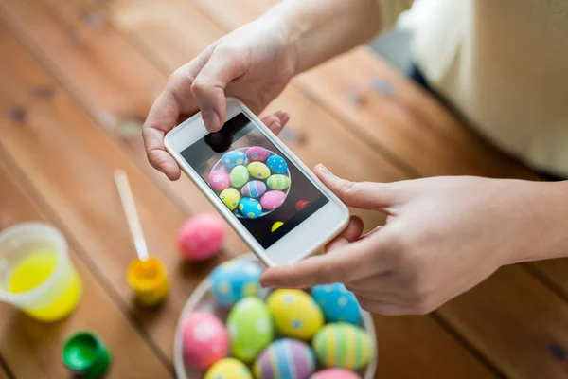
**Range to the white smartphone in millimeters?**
583

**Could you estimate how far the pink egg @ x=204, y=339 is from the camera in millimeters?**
684

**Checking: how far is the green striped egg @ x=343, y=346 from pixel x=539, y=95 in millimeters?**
263

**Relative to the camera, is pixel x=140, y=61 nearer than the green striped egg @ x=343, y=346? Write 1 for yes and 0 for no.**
0

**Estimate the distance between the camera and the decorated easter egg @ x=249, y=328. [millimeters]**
683

